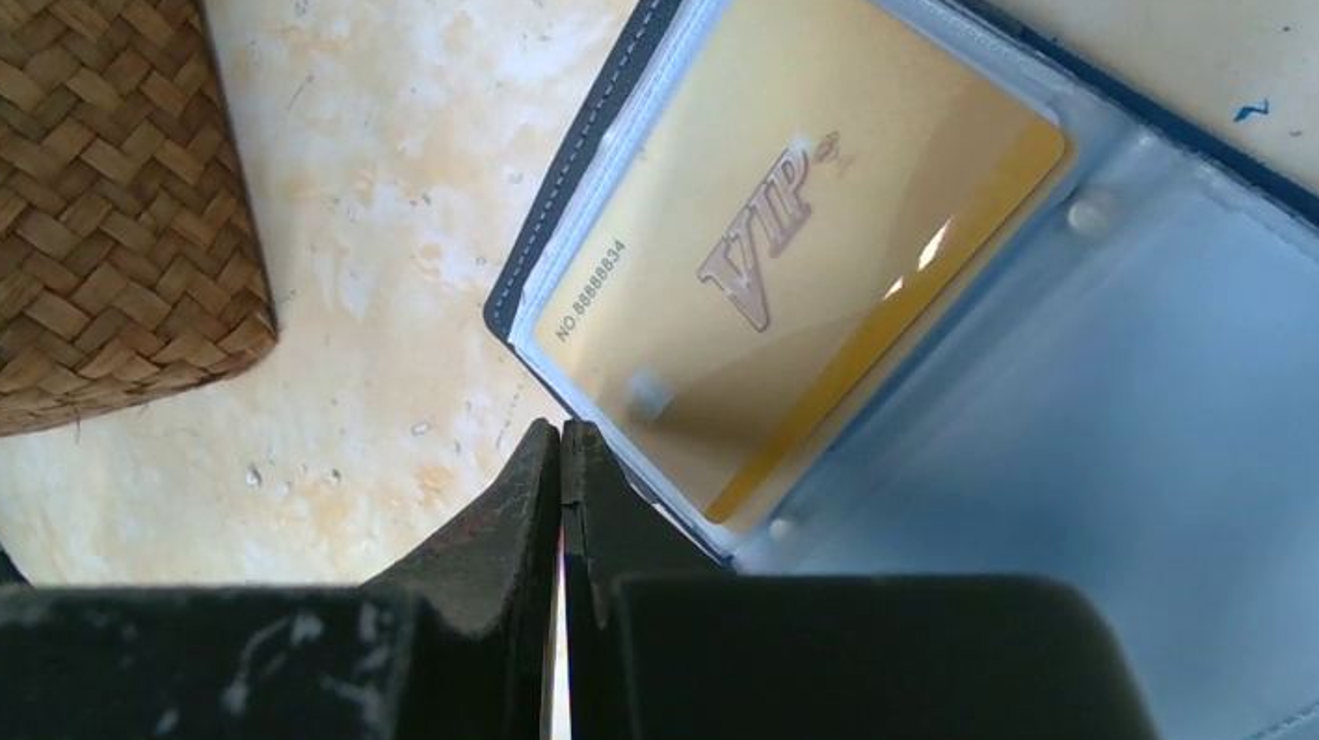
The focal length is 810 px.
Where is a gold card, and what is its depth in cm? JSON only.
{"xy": [836, 168], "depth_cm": 12.4}
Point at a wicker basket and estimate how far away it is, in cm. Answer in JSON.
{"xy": [32, 276], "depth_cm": 18.7}
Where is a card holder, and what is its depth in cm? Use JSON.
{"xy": [945, 322], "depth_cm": 11.9}
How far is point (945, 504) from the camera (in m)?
0.121
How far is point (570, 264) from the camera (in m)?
0.157
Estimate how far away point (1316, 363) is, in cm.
9.2
